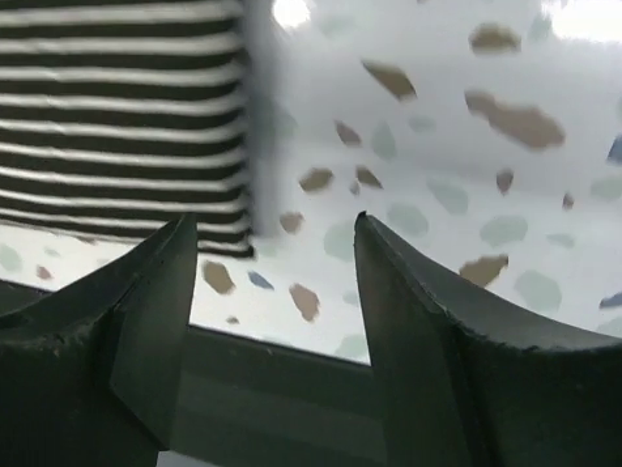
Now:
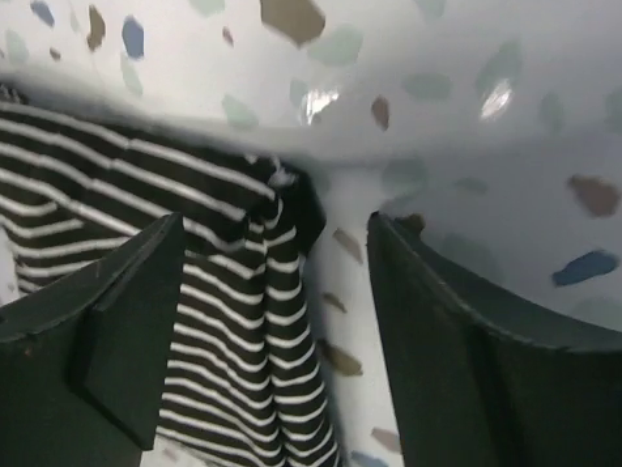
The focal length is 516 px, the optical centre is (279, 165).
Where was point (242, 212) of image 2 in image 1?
moved
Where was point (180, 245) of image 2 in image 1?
on the gripper
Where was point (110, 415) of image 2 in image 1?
on the gripper
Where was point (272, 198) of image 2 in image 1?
moved
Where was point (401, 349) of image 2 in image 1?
on the gripper
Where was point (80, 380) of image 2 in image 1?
on the gripper
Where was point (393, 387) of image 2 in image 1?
on the gripper
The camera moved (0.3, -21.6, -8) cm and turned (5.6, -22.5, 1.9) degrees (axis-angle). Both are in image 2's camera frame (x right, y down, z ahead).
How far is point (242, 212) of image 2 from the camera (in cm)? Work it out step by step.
Same point in image 1: it moved, so can't triangulate
Estimated depth ≈ 15.6 cm
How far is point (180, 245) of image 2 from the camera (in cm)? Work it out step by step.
Same point in image 1: it moves with the camera, so can't triangulate
Estimated depth ≈ 14.3 cm
